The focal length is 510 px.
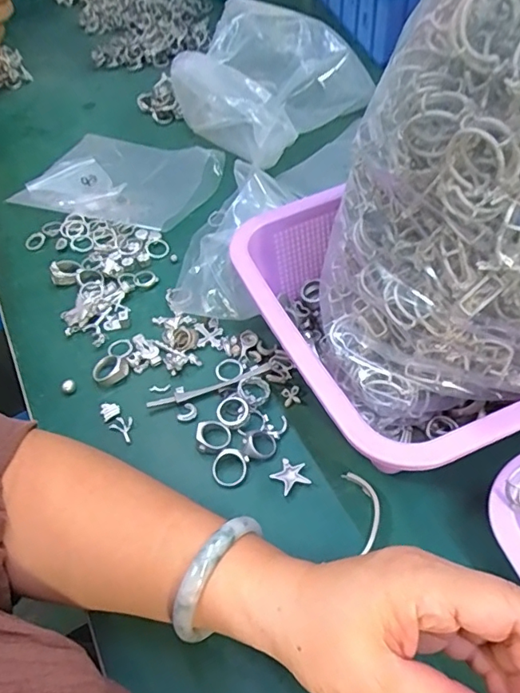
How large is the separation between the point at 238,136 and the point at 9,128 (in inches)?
11.34

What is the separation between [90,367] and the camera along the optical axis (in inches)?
15.75

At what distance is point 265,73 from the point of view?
0.591 metres

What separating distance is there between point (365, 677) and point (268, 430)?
186 mm

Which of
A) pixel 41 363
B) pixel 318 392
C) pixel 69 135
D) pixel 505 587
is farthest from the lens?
pixel 69 135

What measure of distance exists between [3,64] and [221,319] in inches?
22.27

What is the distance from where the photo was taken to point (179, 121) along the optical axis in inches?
25.41

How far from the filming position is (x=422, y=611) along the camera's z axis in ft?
0.625

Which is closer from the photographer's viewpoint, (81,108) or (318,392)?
(318,392)

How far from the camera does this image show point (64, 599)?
0.262 metres

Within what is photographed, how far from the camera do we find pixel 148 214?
512 millimetres

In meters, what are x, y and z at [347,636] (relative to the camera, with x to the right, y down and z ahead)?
(0.035, 0.116, 0.194)

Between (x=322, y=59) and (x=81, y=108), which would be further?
(x=81, y=108)

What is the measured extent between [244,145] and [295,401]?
34.8 cm

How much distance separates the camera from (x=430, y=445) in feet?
0.855

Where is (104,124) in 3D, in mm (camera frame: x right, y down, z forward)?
(-205, -285, 697)

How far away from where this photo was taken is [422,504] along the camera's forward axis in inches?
12.63

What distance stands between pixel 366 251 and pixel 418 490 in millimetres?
156

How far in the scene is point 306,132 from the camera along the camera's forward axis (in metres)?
0.560

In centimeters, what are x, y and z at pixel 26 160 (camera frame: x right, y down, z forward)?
(-27.2, -21.4, 61.3)

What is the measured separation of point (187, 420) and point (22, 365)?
152 millimetres

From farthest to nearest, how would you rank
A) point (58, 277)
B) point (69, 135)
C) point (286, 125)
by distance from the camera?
1. point (69, 135)
2. point (286, 125)
3. point (58, 277)

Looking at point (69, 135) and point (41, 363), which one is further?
point (69, 135)
